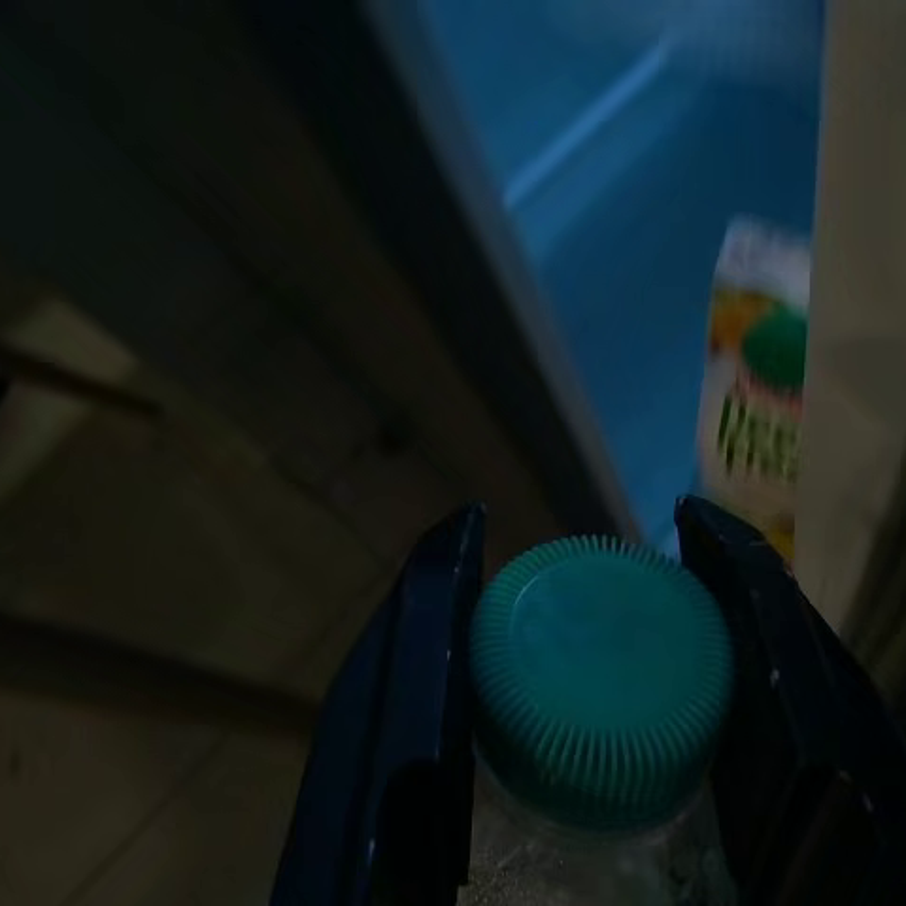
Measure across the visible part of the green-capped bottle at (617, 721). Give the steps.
True size ≈ 2.6 cm
Edges: (476, 721), (721, 721)
Size in pixels = 721 − 476 = 245 px
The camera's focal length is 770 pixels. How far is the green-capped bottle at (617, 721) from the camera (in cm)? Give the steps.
Depth = focal length × true size ÷ size in pixels = 770 × 2.6 ÷ 245 = 8.2 cm
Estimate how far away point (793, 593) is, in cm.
8.4
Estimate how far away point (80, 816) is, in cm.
80.8
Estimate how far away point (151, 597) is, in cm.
87.2
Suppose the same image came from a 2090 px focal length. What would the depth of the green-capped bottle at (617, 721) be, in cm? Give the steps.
Depth = focal length × true size ÷ size in pixels = 2090 × 2.6 ÷ 245 = 22.2 cm
